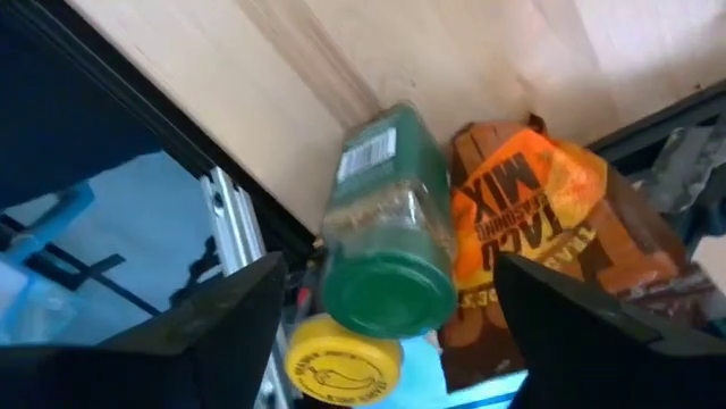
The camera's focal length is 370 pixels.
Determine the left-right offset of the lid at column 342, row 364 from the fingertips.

1.9 cm to the left

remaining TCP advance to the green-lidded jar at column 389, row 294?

1.2 cm

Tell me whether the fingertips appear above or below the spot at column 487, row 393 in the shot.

above

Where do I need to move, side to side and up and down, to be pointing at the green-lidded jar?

0.1 cm to the left and 1.9 cm down

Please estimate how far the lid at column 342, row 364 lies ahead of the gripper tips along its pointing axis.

2.6 cm

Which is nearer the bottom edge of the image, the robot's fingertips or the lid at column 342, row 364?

the lid at column 342, row 364

